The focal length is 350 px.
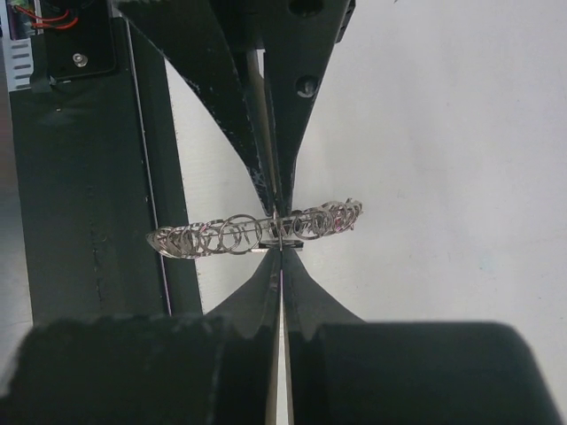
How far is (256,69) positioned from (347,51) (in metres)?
0.31

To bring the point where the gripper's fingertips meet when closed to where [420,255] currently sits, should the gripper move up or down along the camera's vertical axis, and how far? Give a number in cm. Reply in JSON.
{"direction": "down", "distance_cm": 2.3}

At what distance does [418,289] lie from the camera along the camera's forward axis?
0.36 metres

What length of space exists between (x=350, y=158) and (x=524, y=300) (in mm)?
241

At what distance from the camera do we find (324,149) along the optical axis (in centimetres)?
37.2

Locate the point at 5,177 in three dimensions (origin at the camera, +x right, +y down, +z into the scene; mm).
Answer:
(-287, -41, 352)

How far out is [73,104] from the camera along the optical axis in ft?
1.18

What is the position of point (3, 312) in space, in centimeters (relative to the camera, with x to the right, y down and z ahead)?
(-27.9, 9.4, 33.9)

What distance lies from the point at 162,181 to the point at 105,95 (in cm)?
11.0

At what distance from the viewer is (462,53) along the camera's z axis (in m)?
0.39

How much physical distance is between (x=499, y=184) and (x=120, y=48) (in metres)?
0.44

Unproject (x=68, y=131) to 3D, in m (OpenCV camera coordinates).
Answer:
(-0.226, -0.090, 0.358)

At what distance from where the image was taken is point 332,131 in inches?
14.74

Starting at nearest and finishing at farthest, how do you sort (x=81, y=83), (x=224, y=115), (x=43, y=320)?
(x=224, y=115), (x=43, y=320), (x=81, y=83)

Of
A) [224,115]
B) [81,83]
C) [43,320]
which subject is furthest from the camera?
[81,83]

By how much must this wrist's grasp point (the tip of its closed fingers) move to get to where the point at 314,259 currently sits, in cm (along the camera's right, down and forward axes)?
(3.2, 2.7, 21.1)

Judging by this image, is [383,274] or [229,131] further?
[383,274]

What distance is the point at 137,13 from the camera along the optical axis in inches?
3.33

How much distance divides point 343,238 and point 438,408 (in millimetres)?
338

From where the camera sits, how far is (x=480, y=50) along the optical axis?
392mm

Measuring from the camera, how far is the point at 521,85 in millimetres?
390

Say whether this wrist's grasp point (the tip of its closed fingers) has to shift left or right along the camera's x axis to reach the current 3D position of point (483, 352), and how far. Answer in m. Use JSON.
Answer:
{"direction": "right", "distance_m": 0.020}

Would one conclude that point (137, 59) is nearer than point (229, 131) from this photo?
No

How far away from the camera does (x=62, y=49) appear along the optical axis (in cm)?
36.3

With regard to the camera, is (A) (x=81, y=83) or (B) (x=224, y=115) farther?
(A) (x=81, y=83)

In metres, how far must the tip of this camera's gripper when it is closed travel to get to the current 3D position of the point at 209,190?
0.23

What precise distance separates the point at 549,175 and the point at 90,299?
0.51m
